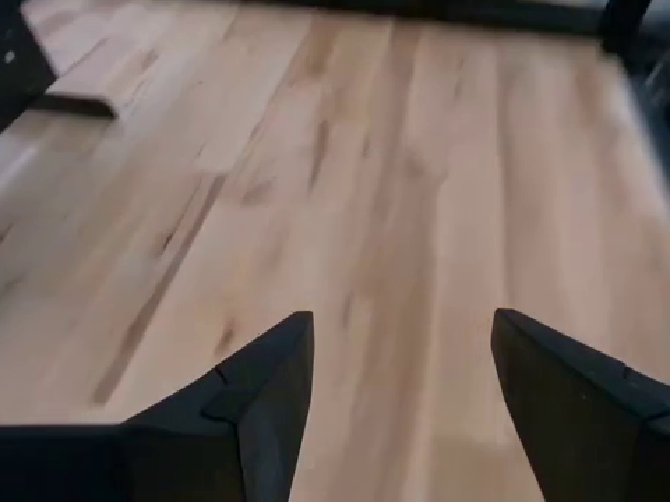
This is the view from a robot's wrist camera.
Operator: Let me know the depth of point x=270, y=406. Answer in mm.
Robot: Looks like 74 millimetres.
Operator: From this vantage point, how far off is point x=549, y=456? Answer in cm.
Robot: Roughly 7.7 centimetres.
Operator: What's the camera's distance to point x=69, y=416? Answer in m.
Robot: About 0.252 metres.
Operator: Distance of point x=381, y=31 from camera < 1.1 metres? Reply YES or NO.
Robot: YES
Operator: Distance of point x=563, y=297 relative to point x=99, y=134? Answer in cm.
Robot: Somewhere around 40.3 centimetres.
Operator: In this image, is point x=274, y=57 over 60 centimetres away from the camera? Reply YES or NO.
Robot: NO
